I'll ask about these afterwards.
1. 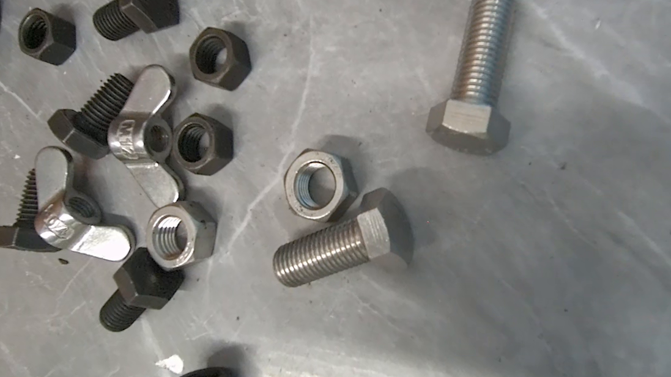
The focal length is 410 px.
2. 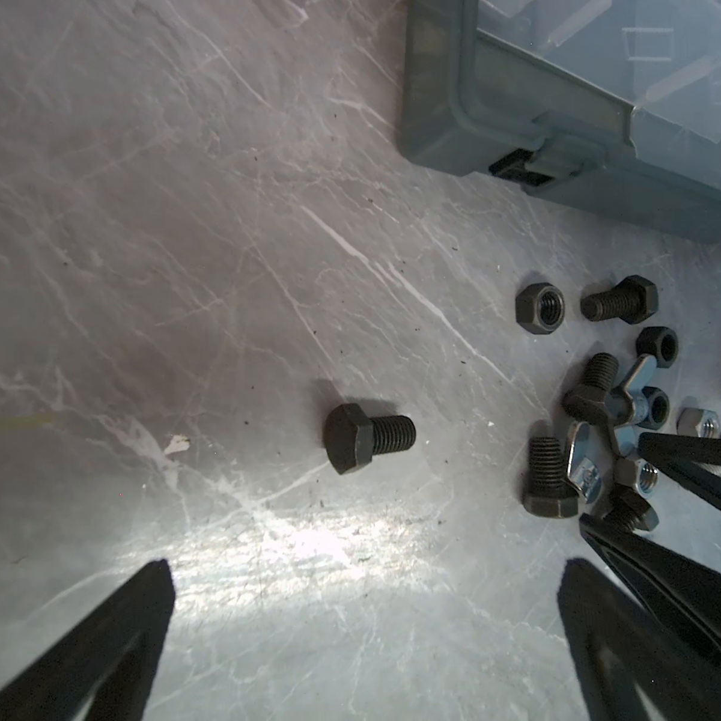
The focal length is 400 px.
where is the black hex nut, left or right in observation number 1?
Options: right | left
left
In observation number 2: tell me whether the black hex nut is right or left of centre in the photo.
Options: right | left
right
